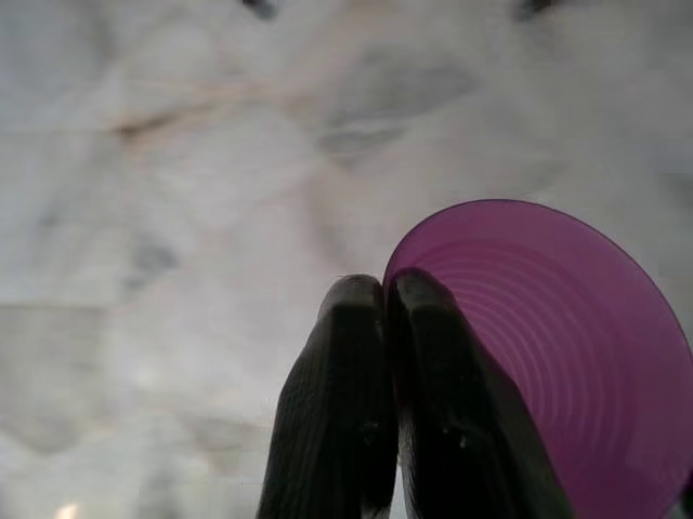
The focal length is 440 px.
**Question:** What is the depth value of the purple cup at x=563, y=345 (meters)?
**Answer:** 0.122 meters

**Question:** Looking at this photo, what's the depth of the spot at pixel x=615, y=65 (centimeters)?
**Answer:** 80.4 centimeters

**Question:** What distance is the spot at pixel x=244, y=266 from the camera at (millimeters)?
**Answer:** 786 millimeters

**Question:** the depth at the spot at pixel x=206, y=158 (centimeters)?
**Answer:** 80.3 centimeters

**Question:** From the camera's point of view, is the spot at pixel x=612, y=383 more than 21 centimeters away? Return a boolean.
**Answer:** false

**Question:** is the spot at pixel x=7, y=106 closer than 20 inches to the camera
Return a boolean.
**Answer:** false

